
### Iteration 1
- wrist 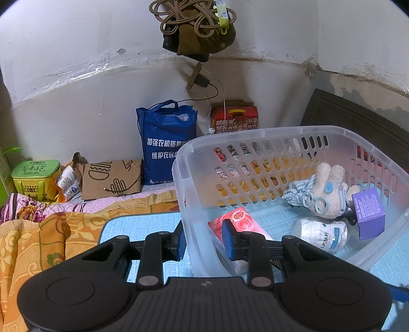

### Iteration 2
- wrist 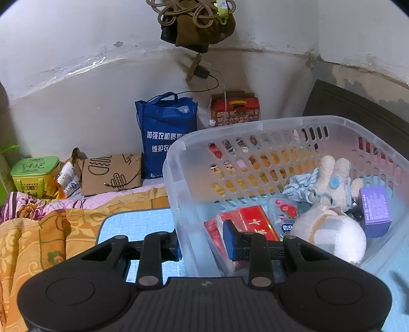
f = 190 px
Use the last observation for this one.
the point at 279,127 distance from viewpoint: 0.213 m
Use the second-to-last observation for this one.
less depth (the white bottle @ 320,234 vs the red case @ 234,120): the white bottle
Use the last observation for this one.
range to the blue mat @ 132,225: 0.269 m
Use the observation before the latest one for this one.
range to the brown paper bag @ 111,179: 0.833 m
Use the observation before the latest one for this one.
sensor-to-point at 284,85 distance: 0.992 m
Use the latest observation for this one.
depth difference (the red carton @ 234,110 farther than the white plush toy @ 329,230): 0.817 m
